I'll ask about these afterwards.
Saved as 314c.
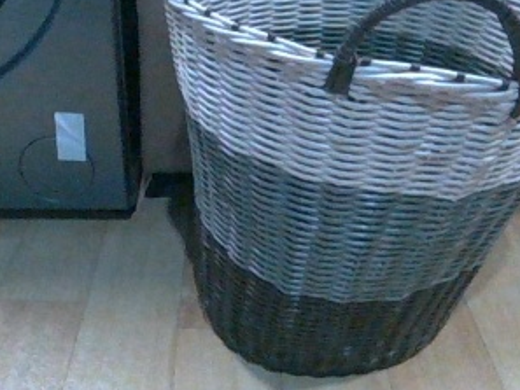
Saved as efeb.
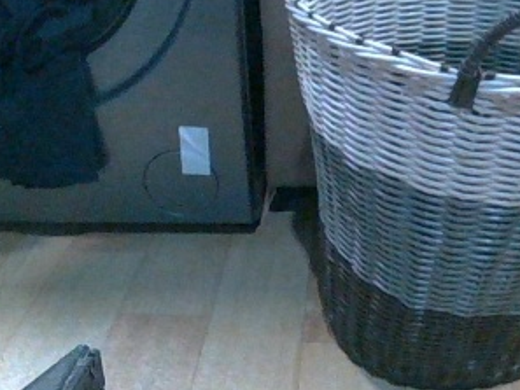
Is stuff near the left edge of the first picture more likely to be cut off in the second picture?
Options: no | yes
no
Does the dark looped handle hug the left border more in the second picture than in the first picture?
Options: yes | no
no
